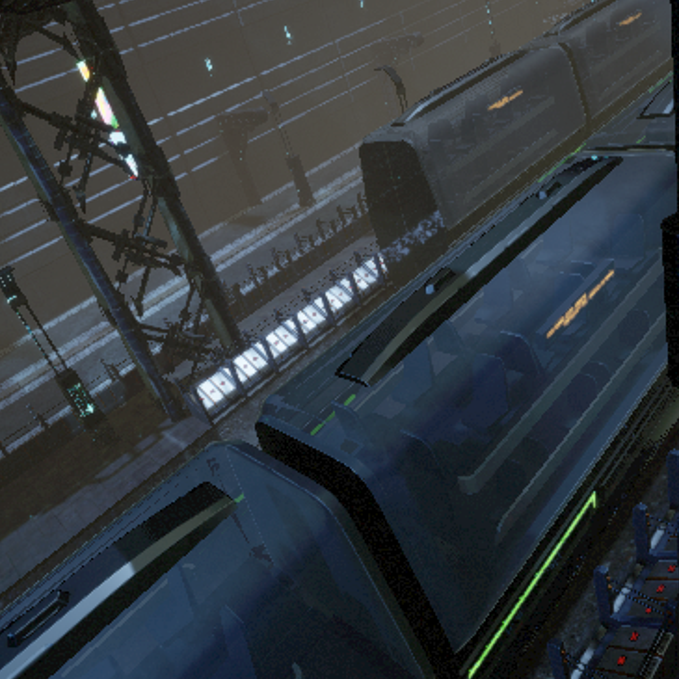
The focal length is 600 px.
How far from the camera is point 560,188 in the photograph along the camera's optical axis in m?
8.93

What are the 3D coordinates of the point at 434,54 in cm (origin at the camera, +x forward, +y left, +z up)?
(3957, -635, 1926)

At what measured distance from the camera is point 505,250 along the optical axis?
8023 mm

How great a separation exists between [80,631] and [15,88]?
2521 centimetres

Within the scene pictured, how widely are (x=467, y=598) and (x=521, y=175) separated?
1348cm

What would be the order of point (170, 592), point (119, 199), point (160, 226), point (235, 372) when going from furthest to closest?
point (160, 226) > point (119, 199) > point (235, 372) > point (170, 592)

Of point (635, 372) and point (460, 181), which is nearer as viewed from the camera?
point (635, 372)

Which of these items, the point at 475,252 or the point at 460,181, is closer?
the point at 475,252

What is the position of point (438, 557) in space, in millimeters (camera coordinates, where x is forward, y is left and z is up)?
(8820, -1415, -3121)

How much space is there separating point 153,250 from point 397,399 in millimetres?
8865

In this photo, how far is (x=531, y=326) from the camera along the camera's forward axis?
9.87 m

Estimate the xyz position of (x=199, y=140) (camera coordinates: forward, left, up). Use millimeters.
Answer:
(29312, 7041, 10097)

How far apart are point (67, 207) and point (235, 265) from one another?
40.2ft

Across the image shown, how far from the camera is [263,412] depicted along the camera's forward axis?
16.4 m

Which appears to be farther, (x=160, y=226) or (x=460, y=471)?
(x=160, y=226)

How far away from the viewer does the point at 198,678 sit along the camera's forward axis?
6.39 m

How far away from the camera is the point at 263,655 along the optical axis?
639 centimetres

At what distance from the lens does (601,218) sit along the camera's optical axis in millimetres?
11306

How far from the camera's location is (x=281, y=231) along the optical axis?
88.5 ft

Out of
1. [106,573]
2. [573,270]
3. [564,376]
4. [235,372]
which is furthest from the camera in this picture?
[235,372]

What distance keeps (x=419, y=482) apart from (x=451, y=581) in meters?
1.73

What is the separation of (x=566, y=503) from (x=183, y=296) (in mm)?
18715

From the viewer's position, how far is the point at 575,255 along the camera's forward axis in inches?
433
